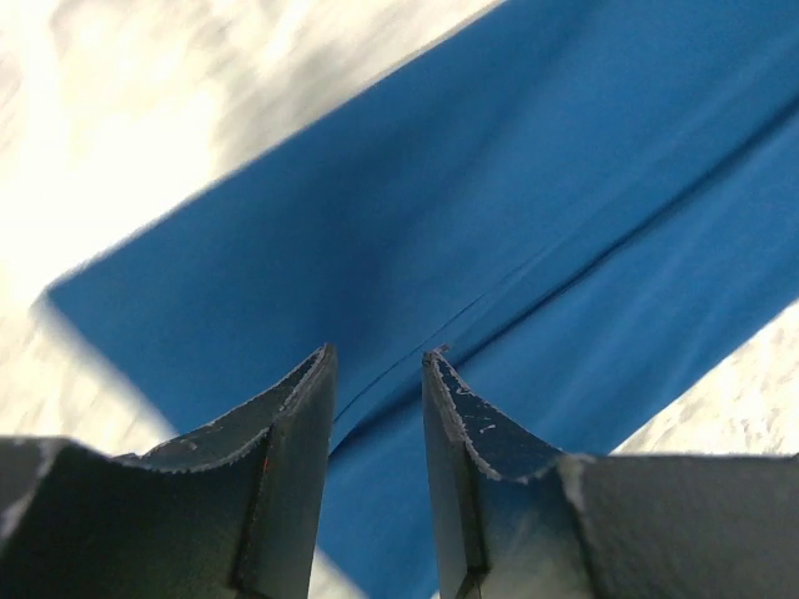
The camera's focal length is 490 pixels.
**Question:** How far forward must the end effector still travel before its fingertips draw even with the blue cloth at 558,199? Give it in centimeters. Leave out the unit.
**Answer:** 8.7

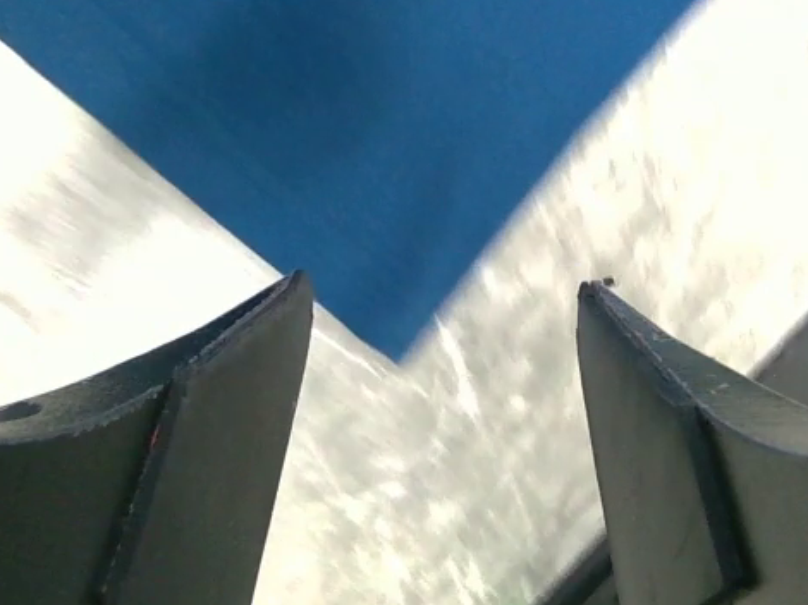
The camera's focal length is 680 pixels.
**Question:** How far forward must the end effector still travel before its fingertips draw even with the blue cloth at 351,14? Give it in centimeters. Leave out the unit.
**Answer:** 11.2

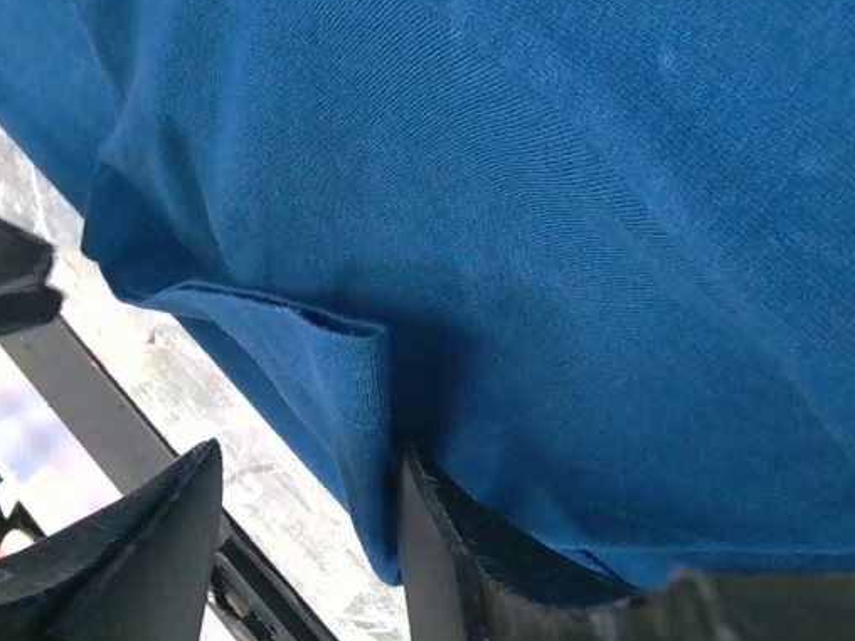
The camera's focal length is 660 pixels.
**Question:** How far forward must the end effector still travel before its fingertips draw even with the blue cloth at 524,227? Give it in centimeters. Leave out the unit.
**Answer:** 1.3

